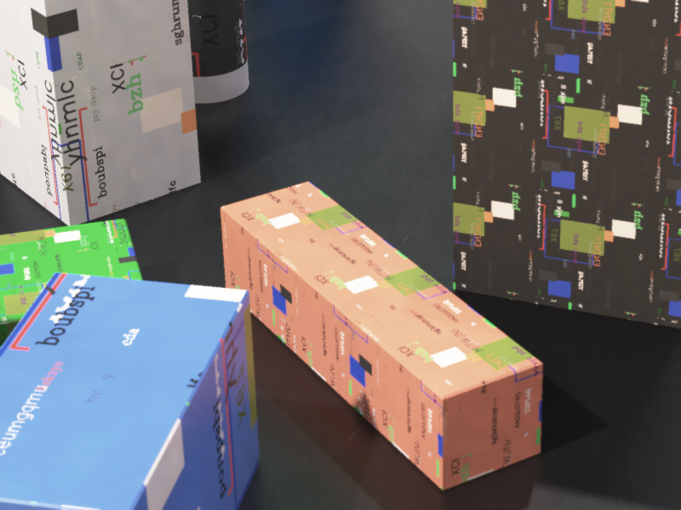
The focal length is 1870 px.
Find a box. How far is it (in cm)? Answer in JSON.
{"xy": [385, 334], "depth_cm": 68.8}
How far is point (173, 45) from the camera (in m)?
0.85
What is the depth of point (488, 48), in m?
0.73
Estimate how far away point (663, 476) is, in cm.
67.5
